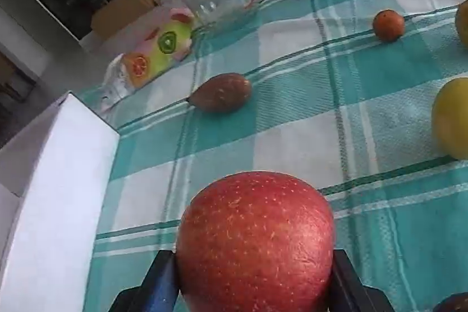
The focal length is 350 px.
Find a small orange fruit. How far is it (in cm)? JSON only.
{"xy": [389, 25], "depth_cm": 28.4}
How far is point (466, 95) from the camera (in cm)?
17.7
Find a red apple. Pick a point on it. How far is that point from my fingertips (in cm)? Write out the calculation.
Where the fingertips would meet: pixel (251, 264), depth ≈ 12.9 cm
Red apple: pixel (256, 261), depth ≈ 9.6 cm
Ahead = object depth - fingertip depth = 9.6 - 12.9 = -3.3 cm
Right of the fingertips ≈ 0.1 cm
Down from the fingertips ≈ -1.0 cm
Distance = √(ahead² + right² + down²) = √((-3.3)² + 0.1² + (-1.0)²) = 3.4 cm
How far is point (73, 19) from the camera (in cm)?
286.8
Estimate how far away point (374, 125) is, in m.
0.259
